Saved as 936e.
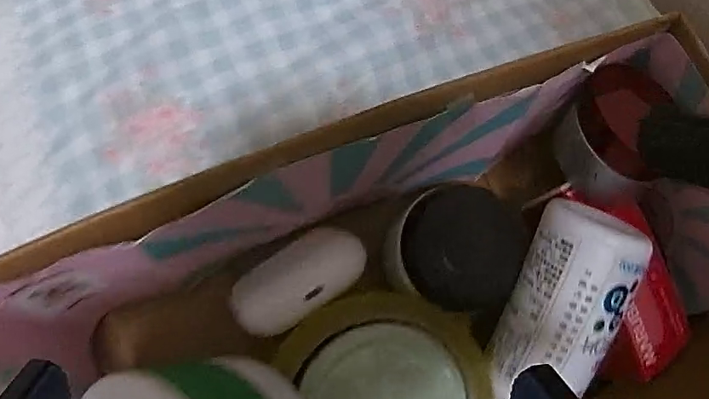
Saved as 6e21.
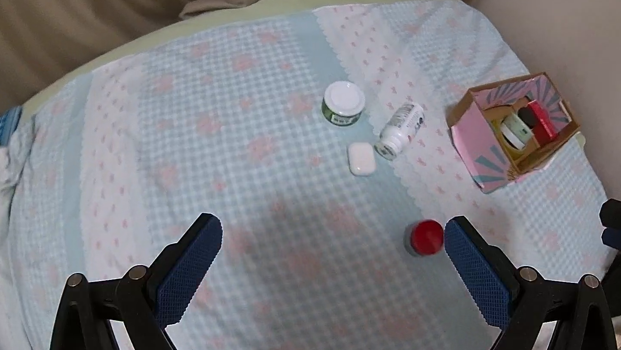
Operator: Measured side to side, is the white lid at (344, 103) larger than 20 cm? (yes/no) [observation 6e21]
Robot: no
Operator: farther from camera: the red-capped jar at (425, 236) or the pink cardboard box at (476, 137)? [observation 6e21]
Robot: pink cardboard box
